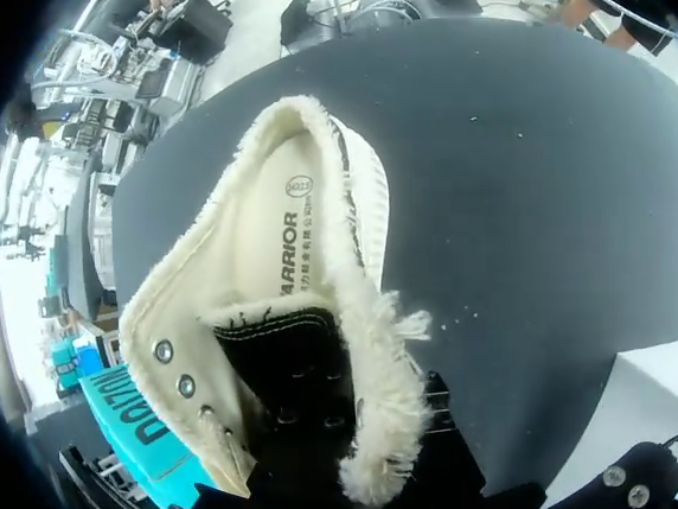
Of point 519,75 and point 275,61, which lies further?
point 275,61

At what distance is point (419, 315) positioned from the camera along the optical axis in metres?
0.166

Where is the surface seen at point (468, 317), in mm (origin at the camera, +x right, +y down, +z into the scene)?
(91, 44, 155)

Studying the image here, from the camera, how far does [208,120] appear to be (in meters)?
0.245

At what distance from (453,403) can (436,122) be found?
0.219m

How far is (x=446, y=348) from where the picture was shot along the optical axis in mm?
161

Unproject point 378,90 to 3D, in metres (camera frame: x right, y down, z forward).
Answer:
(0.029, -0.134, 0.172)

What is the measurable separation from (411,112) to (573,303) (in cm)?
19.3

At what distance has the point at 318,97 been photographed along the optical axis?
0.626 feet

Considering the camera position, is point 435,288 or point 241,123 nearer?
point 435,288

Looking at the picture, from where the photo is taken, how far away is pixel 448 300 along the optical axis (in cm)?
16.0

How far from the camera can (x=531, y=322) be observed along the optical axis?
0.137 m

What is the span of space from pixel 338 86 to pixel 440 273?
17.8 cm

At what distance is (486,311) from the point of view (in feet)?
0.494

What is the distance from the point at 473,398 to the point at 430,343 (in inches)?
2.48

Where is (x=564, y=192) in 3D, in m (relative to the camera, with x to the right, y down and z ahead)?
(0.164, -0.048, 0.124)

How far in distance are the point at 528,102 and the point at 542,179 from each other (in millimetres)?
68

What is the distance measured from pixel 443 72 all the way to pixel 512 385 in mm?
258

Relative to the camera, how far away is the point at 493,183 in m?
0.145

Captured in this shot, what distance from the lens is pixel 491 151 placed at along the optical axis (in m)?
0.144

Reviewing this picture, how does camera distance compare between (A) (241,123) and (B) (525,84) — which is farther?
(A) (241,123)
